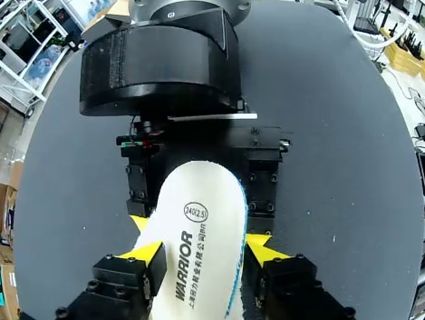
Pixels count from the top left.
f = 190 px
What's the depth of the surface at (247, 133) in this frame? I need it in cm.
10.7cm or so.

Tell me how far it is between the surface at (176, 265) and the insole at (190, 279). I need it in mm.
About 17mm.

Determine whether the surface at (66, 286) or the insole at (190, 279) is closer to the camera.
the insole at (190, 279)

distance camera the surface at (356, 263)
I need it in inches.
Estimated at 4.7in.

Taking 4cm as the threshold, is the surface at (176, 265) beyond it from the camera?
Yes

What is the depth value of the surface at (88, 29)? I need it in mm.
756mm, roughly.

